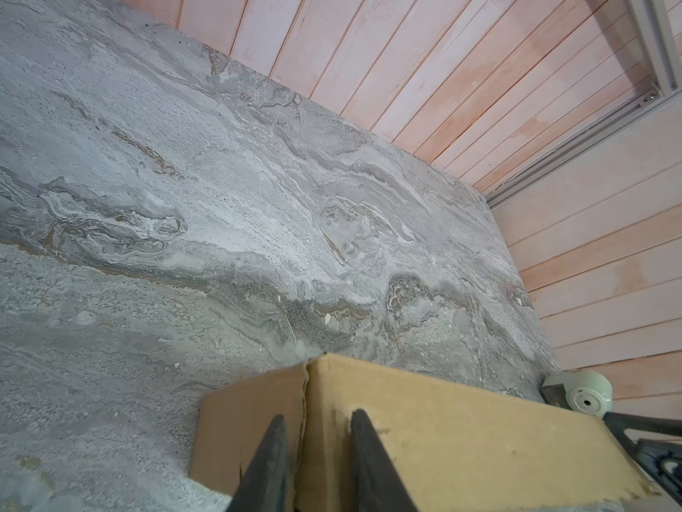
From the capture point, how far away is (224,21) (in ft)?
1.29

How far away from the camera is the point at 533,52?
550 millimetres

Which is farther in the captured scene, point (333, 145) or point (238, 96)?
point (333, 145)

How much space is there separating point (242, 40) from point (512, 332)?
0.67 meters

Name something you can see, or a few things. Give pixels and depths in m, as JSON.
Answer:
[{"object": "top panel", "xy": [449, 420], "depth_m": 0.129}]

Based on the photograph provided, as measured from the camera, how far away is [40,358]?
0.17m

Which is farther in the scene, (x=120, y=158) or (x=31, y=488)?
(x=120, y=158)

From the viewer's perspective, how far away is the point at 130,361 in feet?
0.65

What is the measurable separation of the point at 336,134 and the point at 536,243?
61.9 cm

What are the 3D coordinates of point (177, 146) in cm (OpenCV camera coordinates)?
(-17.7, -11.0, 29.9)

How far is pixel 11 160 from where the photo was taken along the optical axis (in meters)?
0.20

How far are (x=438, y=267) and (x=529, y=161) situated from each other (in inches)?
19.31

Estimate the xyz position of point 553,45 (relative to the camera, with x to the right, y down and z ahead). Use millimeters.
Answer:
(371, -346, 547)

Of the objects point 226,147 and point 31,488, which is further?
point 226,147

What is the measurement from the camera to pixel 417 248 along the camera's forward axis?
0.51 m

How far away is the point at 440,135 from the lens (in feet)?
2.15

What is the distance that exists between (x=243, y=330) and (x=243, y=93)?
0.32 m

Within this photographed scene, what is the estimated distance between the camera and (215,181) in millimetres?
311
